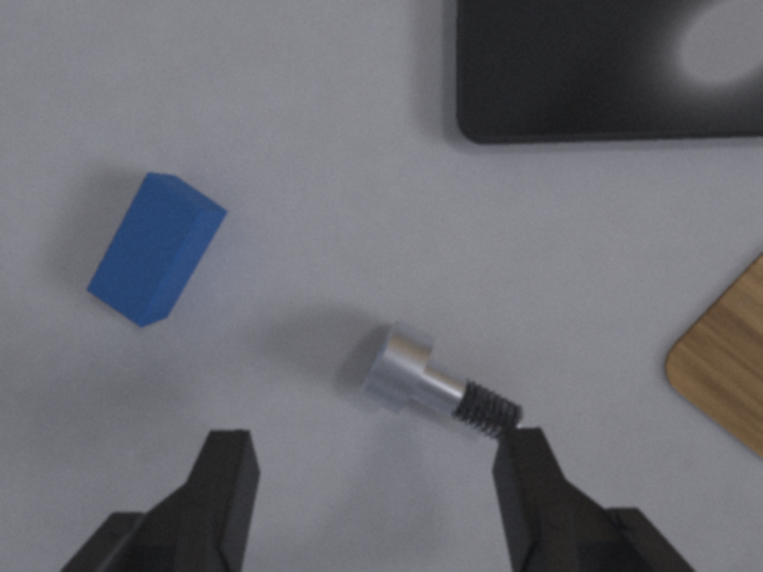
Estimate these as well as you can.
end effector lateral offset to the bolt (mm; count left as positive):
-20
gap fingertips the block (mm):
108
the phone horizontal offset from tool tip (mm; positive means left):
-75
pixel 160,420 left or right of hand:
left
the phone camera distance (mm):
161
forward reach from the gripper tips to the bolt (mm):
37
